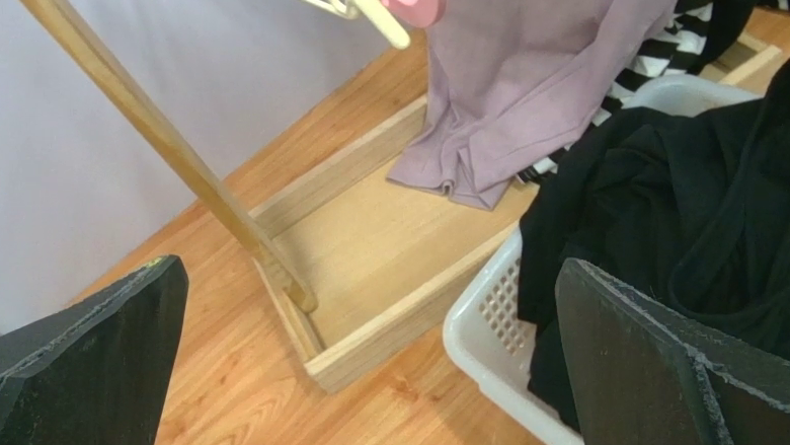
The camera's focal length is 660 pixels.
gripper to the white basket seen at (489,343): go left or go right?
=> Right.
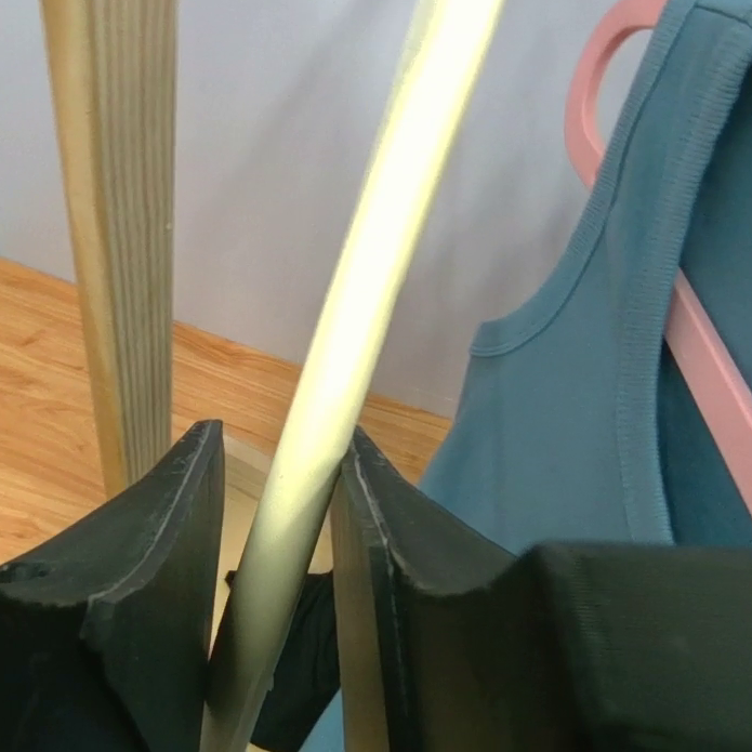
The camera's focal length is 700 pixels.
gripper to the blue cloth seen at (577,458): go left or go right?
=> Right.
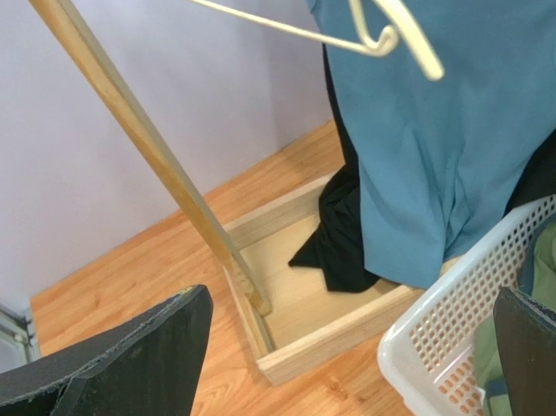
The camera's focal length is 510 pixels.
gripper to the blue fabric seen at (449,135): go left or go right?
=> Right.
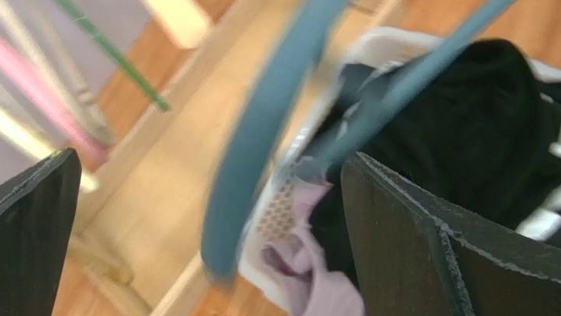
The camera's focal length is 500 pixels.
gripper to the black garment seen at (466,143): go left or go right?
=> Right.
